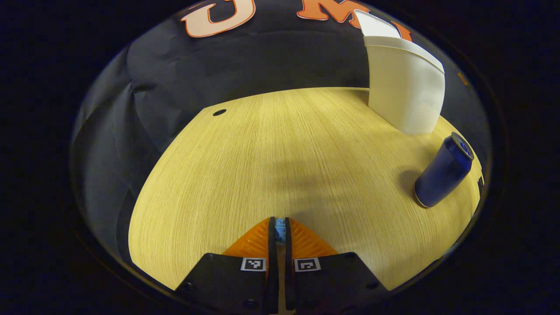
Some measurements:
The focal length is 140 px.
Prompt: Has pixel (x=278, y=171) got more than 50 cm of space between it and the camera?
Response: No.

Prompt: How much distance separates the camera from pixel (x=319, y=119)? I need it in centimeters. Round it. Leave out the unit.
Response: 29

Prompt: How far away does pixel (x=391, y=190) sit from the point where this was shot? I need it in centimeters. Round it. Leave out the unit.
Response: 15

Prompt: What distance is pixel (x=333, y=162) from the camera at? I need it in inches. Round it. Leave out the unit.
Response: 8

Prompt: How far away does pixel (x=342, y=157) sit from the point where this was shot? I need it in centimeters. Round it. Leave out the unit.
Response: 20

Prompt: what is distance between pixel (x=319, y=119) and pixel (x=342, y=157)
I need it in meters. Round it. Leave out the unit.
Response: 0.13

